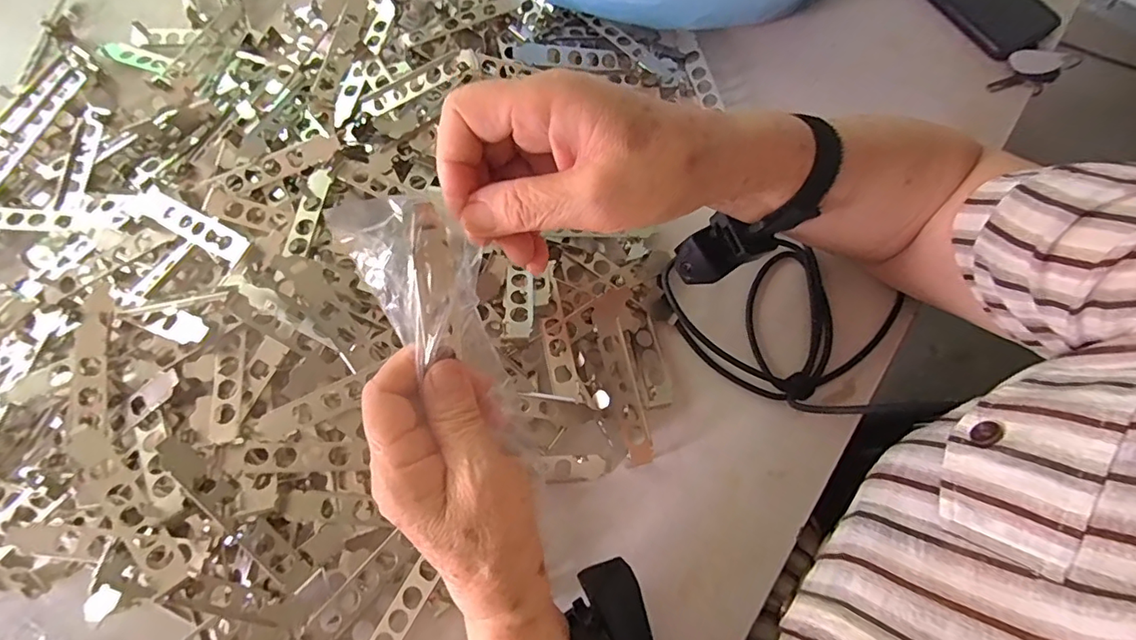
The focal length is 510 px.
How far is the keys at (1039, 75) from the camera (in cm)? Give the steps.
Edge pixels: (986, 88), (1081, 57)
Real size ≈ 8.9 cm
Size in pixels = sqrt((1081 - 986)^2 + (88 - 57)^2) = 100 px
Depth = focal length * real size / size in pixels = 510 * 8.9 / 100 = 45.4 cm
